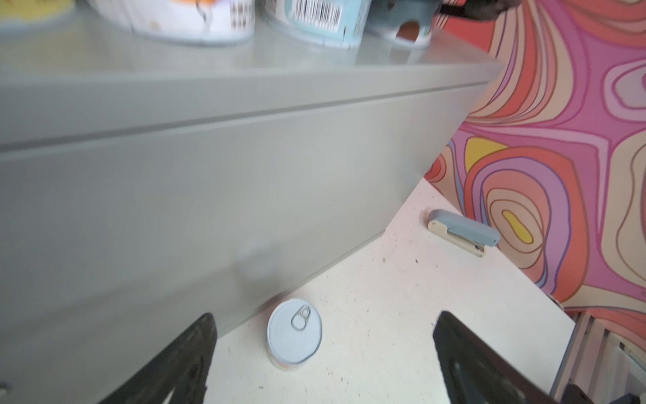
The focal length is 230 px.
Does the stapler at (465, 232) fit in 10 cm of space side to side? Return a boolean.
true

